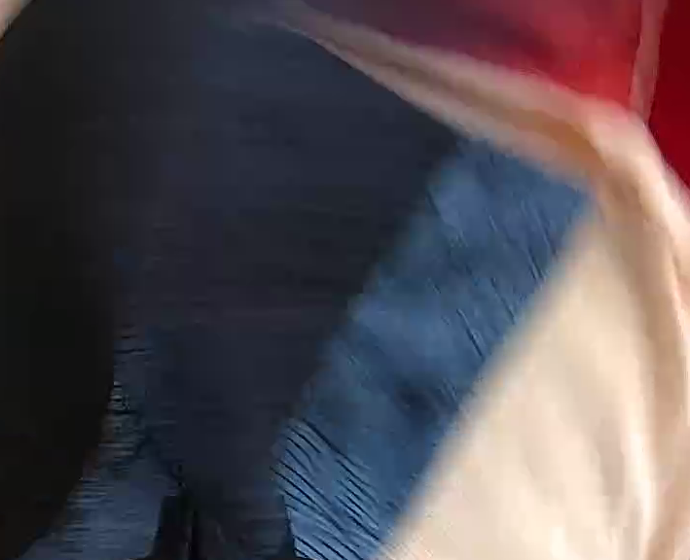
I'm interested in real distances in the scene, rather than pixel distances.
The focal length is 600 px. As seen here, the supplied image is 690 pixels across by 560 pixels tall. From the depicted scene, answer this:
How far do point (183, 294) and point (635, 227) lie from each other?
141 mm

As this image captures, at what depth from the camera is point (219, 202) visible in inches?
6.20

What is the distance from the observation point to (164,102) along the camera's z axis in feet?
0.535

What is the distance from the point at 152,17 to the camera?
0.555ft

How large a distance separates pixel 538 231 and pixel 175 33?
0.409 ft

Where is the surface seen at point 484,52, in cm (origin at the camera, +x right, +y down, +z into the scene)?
(5.1, -8.0, 19.7)

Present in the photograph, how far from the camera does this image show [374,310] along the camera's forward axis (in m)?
0.157

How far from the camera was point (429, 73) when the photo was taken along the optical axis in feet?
0.627

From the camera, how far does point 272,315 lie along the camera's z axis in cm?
15.0

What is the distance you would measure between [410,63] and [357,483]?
0.437 ft

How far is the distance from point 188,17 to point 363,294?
0.334ft

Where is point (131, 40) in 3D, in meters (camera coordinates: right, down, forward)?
(-0.062, -0.076, 0.167)

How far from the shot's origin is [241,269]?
153mm

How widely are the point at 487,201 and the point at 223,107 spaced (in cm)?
8.2

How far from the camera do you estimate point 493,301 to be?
0.548 ft

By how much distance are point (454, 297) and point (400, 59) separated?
0.083 meters

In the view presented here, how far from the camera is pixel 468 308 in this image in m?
0.164

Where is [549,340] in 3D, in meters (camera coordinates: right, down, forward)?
(0.061, 0.016, 0.169)
